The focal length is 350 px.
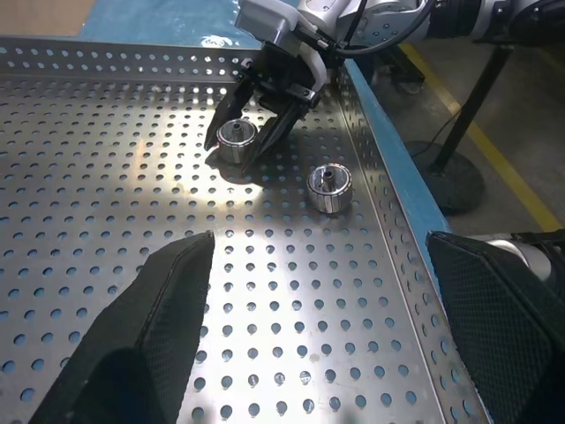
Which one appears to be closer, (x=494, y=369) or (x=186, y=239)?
(x=494, y=369)

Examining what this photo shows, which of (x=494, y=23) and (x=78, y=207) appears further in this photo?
(x=494, y=23)

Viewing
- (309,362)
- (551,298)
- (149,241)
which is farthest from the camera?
(149,241)

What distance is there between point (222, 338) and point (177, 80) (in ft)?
0.952

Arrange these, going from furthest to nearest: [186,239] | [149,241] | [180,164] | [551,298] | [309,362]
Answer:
[180,164] → [149,241] → [309,362] → [186,239] → [551,298]

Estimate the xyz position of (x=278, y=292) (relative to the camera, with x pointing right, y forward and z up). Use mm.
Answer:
(-2, 229, -52)

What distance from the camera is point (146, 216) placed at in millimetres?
262

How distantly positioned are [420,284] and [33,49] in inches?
16.87

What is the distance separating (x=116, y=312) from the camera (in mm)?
66

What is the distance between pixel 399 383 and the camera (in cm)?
19.7

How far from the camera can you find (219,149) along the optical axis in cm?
31.6

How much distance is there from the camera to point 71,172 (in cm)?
28.3

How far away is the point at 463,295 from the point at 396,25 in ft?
1.030

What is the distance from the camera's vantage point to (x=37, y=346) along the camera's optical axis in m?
0.198

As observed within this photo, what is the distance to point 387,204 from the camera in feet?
0.855

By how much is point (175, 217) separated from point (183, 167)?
0.057 metres

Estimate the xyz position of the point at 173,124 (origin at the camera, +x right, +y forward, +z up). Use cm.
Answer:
(-10.5, 33.7, 8.7)

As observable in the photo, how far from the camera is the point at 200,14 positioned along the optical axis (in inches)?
18.81

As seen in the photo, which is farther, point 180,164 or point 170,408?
point 180,164

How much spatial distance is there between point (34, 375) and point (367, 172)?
0.875ft

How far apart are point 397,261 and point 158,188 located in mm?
194

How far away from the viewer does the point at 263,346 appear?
206 millimetres

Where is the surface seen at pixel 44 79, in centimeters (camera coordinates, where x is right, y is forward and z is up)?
(-25.2, 36.4, 14.4)
